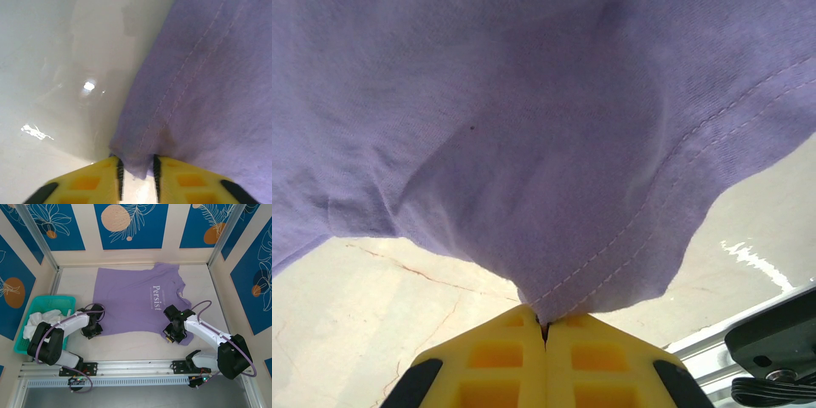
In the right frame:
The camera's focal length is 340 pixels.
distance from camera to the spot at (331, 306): 16 centimeters
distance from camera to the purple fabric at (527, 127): 10 centimeters
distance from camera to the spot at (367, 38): 9 centimeters
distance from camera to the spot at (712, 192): 10 centimeters
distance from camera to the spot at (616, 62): 9 centimeters
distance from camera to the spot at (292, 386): 21 centimeters
